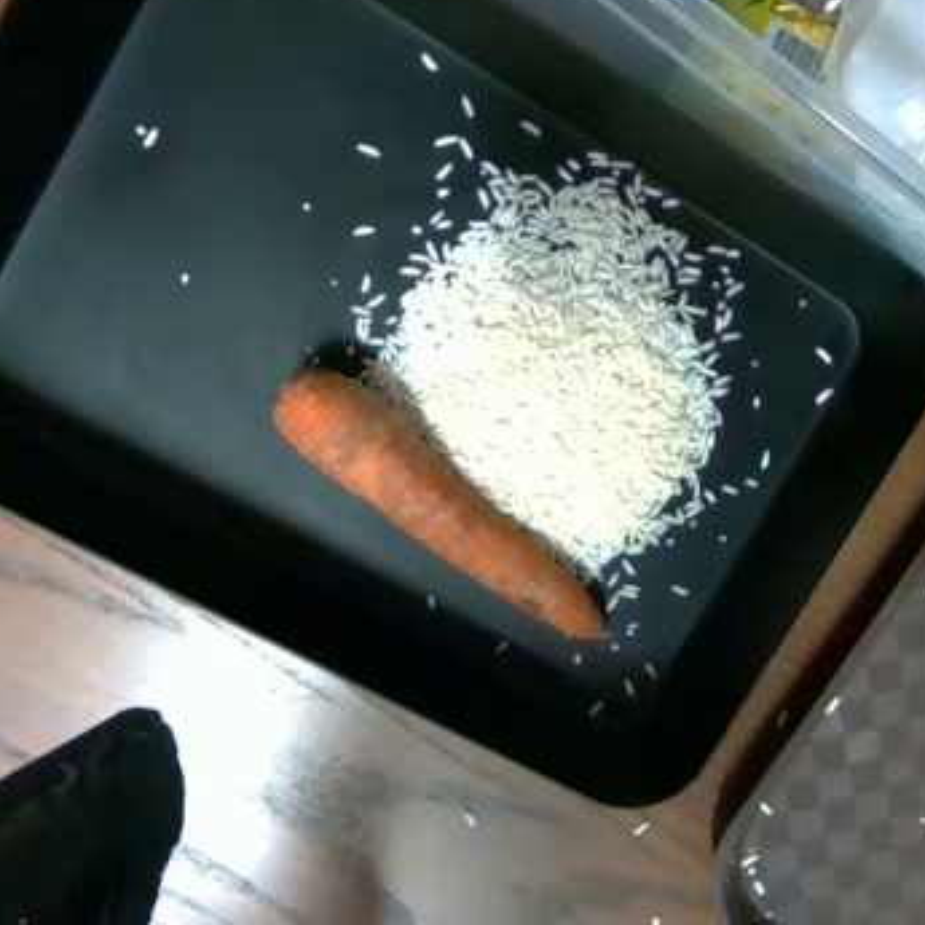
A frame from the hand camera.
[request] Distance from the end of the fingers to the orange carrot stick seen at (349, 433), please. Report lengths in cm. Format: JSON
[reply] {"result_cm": 17.2}
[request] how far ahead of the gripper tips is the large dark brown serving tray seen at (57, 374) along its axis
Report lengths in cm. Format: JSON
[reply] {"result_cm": 17.9}
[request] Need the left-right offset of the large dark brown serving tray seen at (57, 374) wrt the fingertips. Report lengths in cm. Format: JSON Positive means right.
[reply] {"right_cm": -15.6}
